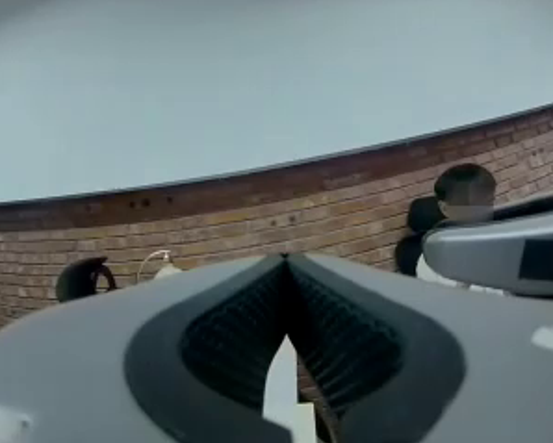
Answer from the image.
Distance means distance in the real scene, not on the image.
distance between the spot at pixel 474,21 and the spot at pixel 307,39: 104.4 centimeters.
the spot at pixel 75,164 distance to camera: 116.2 centimeters.
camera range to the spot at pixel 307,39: 113.7 centimeters.
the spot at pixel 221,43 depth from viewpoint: 114.6 centimeters.
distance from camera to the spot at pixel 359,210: 125.4 centimeters.
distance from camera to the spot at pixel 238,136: 113.7 centimeters.
